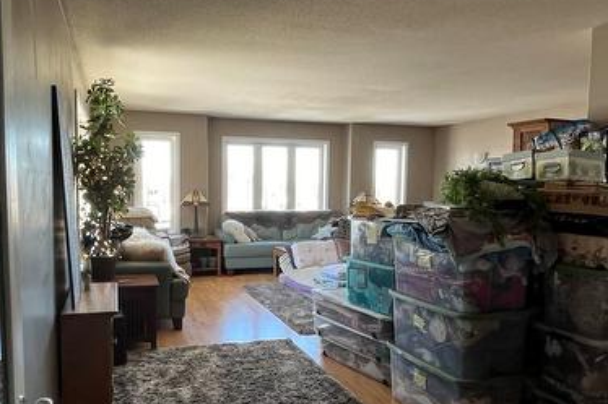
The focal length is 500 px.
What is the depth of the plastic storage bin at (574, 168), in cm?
264.1
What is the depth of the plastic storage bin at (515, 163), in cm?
295.5
